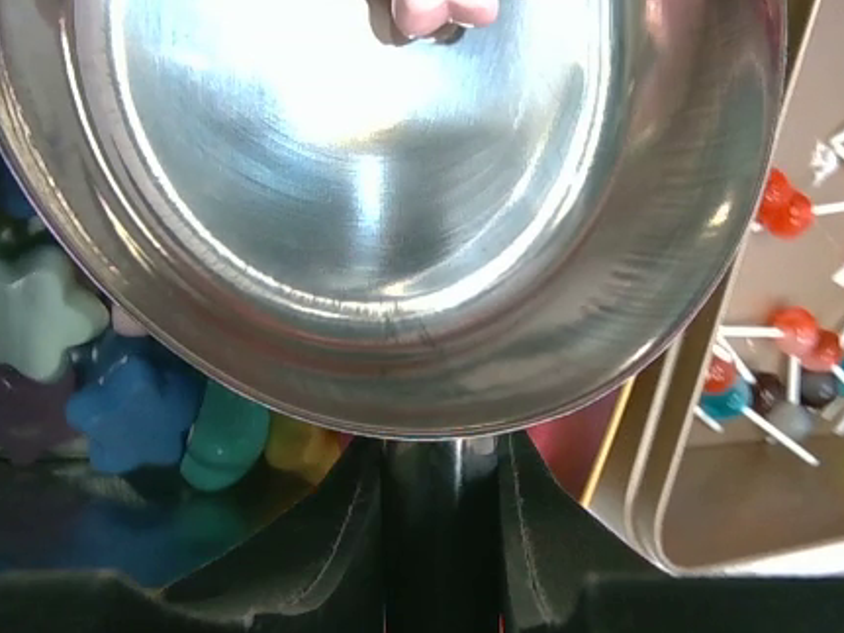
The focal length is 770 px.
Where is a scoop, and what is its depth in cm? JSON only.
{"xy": [359, 200], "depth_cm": 13.4}
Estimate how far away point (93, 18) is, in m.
0.112
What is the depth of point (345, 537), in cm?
9.0
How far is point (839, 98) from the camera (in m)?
0.227
